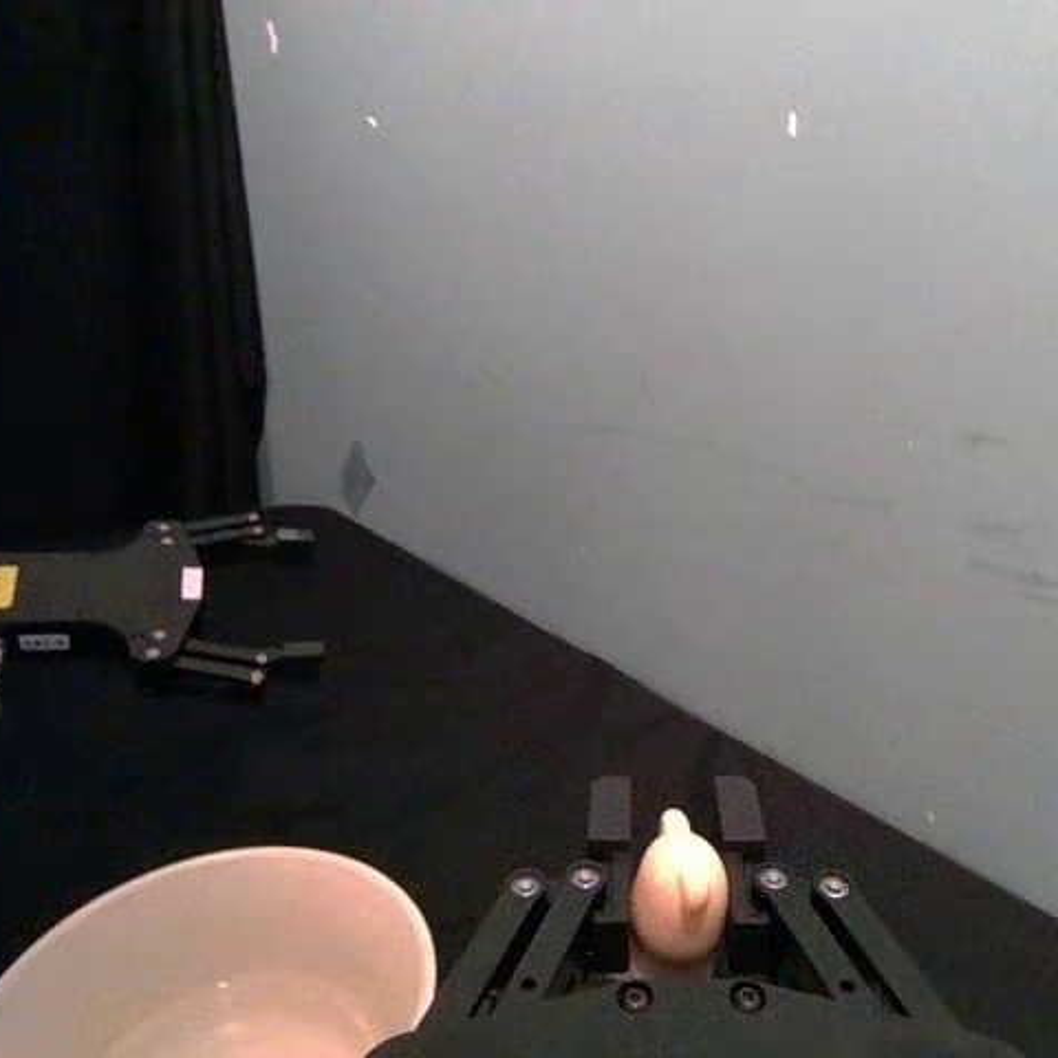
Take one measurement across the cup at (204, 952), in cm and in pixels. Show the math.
Physical size ≈ 12.9 cm
Edges: (25, 952), (435, 952)
Apparent size = 435 - 25 = 410 px
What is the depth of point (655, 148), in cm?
51.4
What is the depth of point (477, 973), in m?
0.11
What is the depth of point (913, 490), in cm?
43.9
